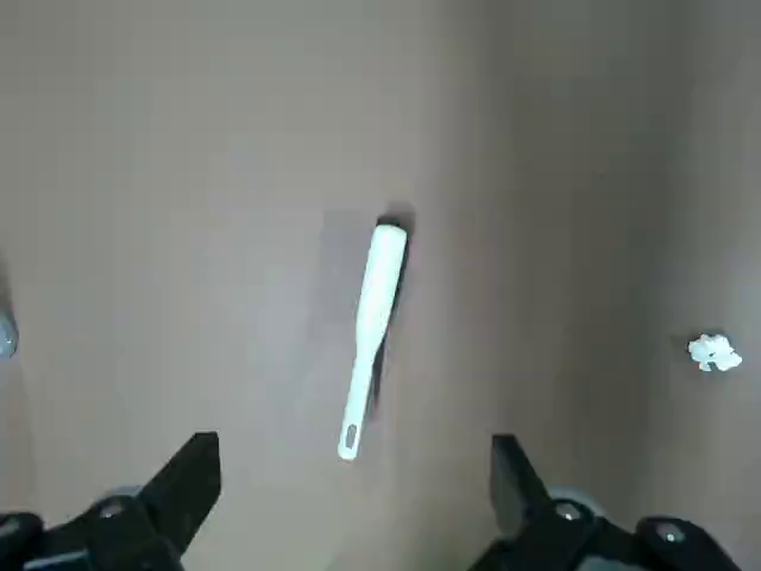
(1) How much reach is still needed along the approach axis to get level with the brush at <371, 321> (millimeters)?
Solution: About 405 mm, forward only.
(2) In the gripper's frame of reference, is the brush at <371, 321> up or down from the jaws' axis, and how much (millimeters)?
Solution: It's 37 mm down in the gripper's frame.
